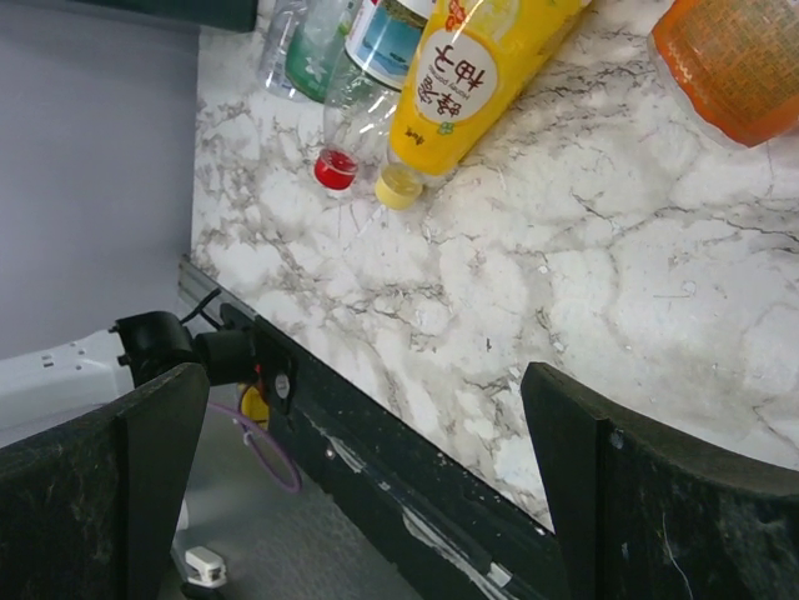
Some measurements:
<question>The orange bottle located at (x=762, y=59): how far in front of the fingers, along the direction the hand points, in centimeters?</question>
<answer>9.0 cm</answer>
<question>Relative to the gripper, how far over to the left or right is the yellow bottle located at (x=490, y=43), in centimeters?</question>
<answer>right: 6.1 cm</answer>
<question>How much farther forward along the gripper's axis is the yellow bottle located at (x=490, y=43) than the fingertips, in centimeters?</question>
<answer>19.0 cm</answer>
<question>Do you need to move left to be aligned with the orange bottle located at (x=762, y=59)? Reply YES or NO.</question>
<answer>NO</answer>
